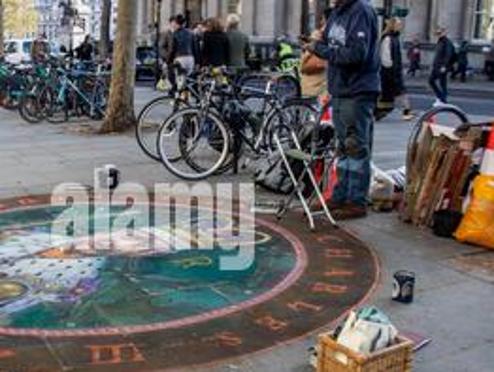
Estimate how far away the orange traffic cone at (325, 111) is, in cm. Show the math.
Endpoints: (326, 93), (326, 125)
True size ≈ 36.0 cm
Apparent size = 125 - 93 = 32 px
Focal length ≈ 740 px
Distance from the camera = focal length * true size / apparent size = 740 * 36.0 / 32 = 832.5 cm
